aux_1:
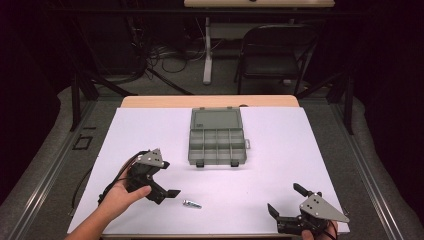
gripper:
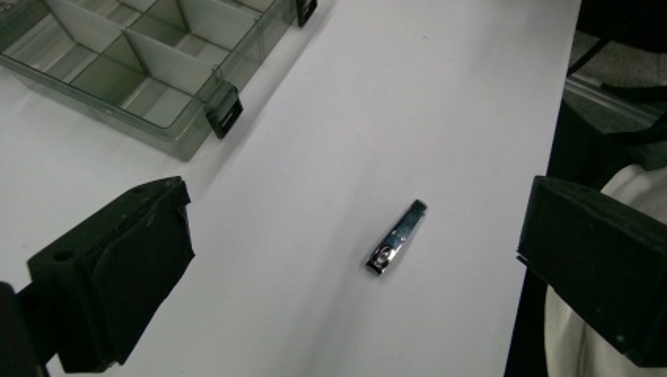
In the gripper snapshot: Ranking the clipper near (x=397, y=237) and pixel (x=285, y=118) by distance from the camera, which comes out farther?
pixel (x=285, y=118)
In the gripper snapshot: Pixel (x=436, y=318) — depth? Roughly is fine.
about 20 cm
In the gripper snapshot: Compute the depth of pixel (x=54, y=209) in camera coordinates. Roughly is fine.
about 20 cm
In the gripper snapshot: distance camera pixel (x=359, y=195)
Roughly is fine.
about 22 cm
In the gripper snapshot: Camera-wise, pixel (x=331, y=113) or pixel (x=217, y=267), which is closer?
pixel (x=217, y=267)
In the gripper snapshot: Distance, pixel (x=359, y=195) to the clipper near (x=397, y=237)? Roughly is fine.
about 4 cm
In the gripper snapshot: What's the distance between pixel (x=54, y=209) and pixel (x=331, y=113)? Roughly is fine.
about 18 cm
